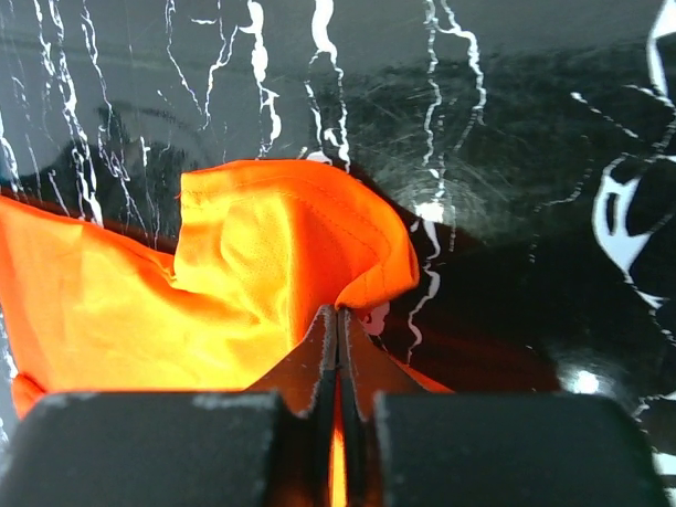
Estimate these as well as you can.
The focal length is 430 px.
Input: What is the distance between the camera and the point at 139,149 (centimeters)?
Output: Depth: 24.2 cm.
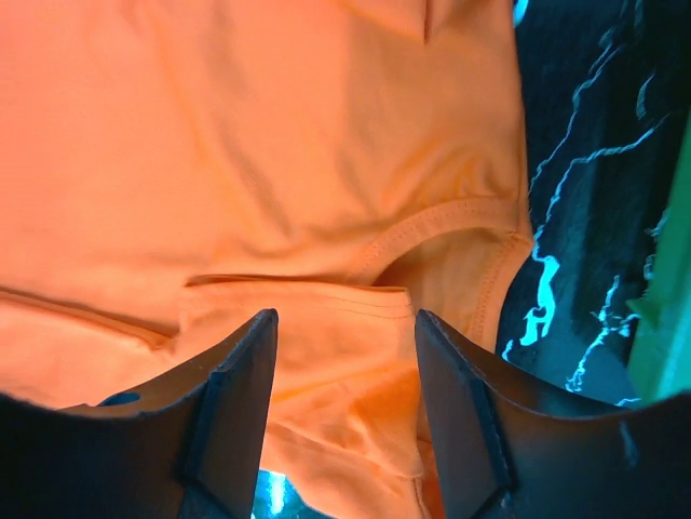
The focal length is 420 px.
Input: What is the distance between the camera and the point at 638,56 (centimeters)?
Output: Depth: 17.4 cm.
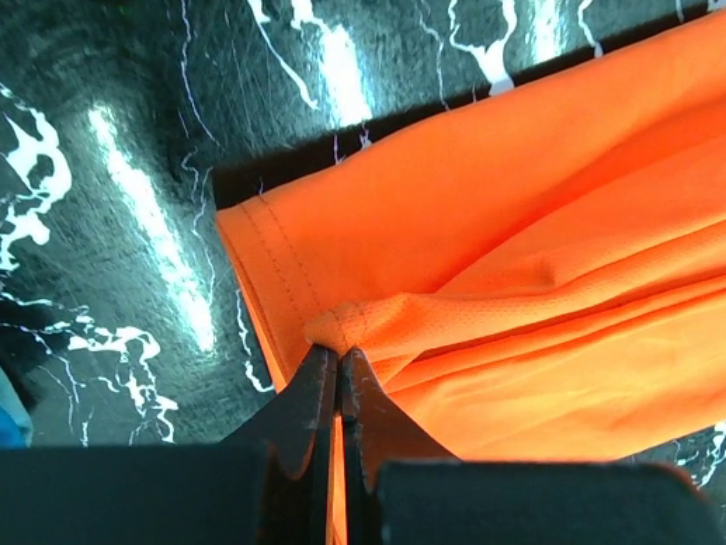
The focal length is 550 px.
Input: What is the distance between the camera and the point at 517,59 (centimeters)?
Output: Depth: 19.2 cm.
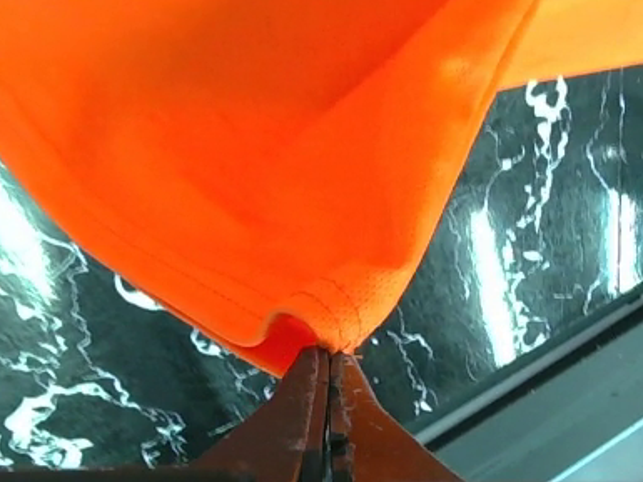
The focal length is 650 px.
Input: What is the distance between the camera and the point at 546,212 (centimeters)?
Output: Depth: 38.0 cm.
